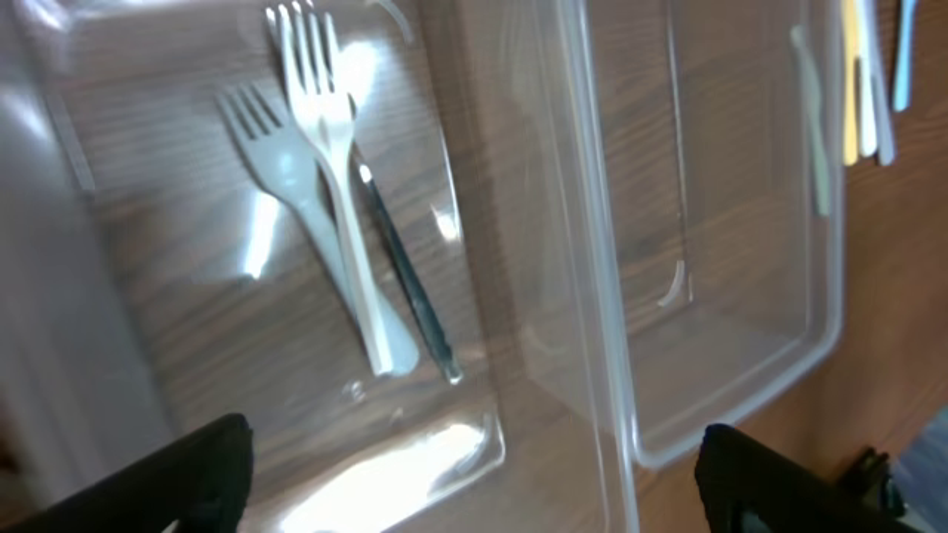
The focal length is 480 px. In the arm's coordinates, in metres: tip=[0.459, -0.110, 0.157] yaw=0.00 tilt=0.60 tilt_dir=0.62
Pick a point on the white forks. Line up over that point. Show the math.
White forks: pixel (345, 205)
Spot straight below the gripper: (312, 298)
Offset right in the picture ≈ 0.018 m
Offset up in the picture ≈ 0.046 m
Picture right, in the arm's axes = (cos(yaw), sin(yaw)) = (cos(0.00), sin(0.00)) = (1.000, 0.000)
Picture up, in the arm's axes = (-sin(yaw), cos(yaw)) = (0.000, 1.000)
Move = offset right × picture right + offset up × picture up = 0.018 × (1.000, 0.000) + 0.046 × (0.000, 1.000) = (0.018, 0.046) m
Target = tip + move = (0.459, -0.110) + (0.018, 0.046) = (0.477, -0.064) m
Length of the move = √(0.018² + 0.046²) = 0.049 m
Lined up before the move (within 0.02 m)? 0.049 ≥ 0.02, so no
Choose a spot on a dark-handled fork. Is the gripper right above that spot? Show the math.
Dark-handled fork: pixel (408, 289)
Spot straight below the gripper: (312, 298)
Offset right in the picture ≈ 0.051 m
Offset up in the picture ≈ 0.001 m
Picture right, in the arm's axes = (cos(yaw), sin(yaw)) = (cos(0.00), sin(0.00)) = (1.000, 0.000)
Picture up, in the arm's axes = (-sin(yaw), cos(yaw)) = (0.000, 1.000)
Move = offset right × picture right + offset up × picture up = 0.051 × (1.000, 0.000) + 0.001 × (0.000, 1.000) = (0.051, 0.001) m
Target = tip + move = (0.459, -0.110) + (0.051, 0.001) = (0.510, -0.109) m
Length of the move = √(0.051² + 0.001²) = 0.051 m
Lined up (within 0.02 m)? 0.051 ≥ 0.02, so no
